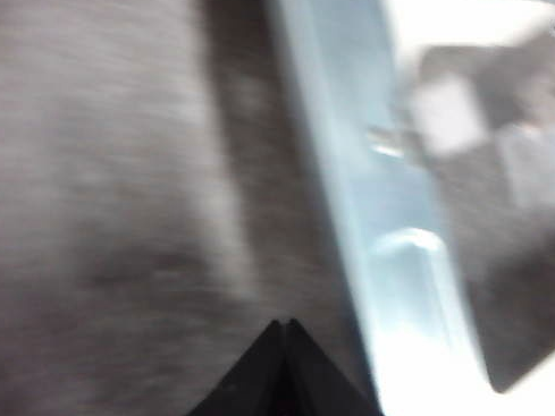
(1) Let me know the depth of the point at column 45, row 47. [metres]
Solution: about 0.117 m
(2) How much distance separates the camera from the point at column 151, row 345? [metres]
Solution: about 0.119 m
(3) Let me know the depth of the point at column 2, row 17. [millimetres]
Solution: about 113 mm
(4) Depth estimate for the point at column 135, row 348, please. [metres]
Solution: about 0.117 m
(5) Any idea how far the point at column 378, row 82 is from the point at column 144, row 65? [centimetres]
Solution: about 7.5 cm
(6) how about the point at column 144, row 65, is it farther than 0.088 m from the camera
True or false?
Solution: true
